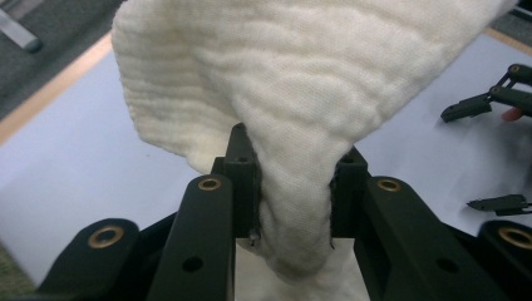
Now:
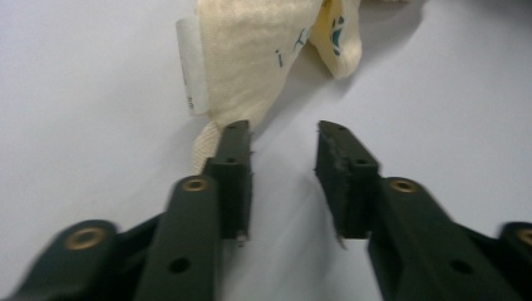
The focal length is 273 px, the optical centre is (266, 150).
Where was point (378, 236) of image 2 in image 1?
on the gripper
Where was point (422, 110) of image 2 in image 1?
hidden
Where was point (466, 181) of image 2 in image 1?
hidden
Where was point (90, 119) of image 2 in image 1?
hidden
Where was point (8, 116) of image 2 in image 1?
hidden
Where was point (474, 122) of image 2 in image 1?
hidden
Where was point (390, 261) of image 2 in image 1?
on the gripper
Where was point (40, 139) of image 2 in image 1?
hidden
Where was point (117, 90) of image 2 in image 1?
hidden
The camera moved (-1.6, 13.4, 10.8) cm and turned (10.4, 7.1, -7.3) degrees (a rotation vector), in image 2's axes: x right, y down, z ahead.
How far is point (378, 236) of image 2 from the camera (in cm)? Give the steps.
Same point in image 1: it moves with the camera, so can't triangulate
Depth ≈ 7.1 cm
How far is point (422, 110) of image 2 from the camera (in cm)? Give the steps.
Same point in image 1: hidden, so can't triangulate
Depth ≈ 14.6 cm
